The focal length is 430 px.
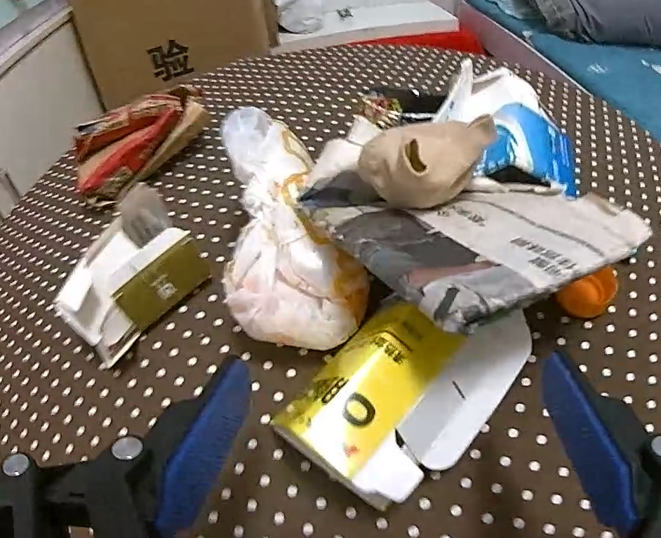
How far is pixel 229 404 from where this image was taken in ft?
0.344

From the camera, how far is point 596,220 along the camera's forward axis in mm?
147

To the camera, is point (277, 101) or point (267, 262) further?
point (277, 101)

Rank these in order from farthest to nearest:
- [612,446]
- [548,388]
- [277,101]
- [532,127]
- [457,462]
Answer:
[277,101]
[532,127]
[457,462]
[548,388]
[612,446]

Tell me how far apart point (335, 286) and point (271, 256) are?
1.11 inches

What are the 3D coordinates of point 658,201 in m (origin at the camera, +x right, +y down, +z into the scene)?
(0.204, -0.040, 0.212)

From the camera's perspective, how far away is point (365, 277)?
17.8cm

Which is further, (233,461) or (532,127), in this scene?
(532,127)

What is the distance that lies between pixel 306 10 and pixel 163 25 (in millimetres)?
633

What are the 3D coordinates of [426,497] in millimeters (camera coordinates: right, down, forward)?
(32, 85, 140)

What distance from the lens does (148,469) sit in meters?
0.074

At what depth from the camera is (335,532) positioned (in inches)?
5.42

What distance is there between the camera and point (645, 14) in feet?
2.998

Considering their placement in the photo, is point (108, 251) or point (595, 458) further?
point (108, 251)

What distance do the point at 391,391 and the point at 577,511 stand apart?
0.293ft

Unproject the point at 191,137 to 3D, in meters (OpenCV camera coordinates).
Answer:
(-0.103, -0.093, 0.294)

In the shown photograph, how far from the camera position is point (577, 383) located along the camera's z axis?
8.9cm

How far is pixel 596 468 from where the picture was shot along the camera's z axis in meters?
0.070

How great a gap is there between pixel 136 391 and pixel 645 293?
25.4 cm

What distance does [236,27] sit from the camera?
901mm

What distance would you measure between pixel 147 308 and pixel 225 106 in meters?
0.224

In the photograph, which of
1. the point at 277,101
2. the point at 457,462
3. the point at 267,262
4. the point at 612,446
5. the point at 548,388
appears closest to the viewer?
the point at 612,446

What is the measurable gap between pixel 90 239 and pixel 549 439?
0.959 feet
